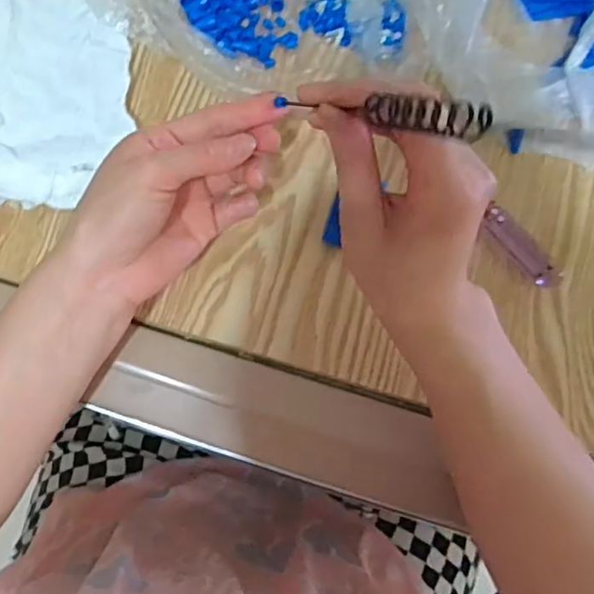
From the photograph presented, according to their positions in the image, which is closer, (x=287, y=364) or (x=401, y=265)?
(x=401, y=265)

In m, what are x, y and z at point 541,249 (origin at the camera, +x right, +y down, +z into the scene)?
(0.150, -0.030, 0.421)

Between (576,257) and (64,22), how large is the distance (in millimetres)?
368

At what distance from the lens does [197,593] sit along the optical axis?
40.2 cm

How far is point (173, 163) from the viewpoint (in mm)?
291

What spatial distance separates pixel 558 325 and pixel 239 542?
0.911 feet

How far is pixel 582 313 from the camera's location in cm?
42.5

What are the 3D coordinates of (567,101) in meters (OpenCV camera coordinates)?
(0.170, -0.127, 0.432)

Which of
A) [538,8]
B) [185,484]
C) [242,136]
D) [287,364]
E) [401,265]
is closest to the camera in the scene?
[401,265]

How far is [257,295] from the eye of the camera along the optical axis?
39.5cm

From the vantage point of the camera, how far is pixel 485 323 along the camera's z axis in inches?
12.70

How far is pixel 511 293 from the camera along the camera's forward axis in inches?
16.37

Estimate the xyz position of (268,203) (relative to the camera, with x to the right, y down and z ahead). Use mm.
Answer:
(-22, -61, 405)

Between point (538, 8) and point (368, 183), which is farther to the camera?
point (538, 8)

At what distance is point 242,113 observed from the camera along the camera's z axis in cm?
31.7

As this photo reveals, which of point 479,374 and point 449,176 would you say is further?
point 479,374

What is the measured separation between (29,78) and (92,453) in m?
0.33

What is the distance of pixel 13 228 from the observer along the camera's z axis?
37.6 centimetres

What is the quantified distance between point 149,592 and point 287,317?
0.19m

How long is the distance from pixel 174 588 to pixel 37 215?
0.842 feet

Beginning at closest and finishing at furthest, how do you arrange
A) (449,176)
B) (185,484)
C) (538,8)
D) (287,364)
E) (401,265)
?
(449,176) < (401,265) < (287,364) < (538,8) < (185,484)

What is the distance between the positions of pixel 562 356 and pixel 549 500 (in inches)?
4.69

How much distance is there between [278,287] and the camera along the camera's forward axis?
398mm
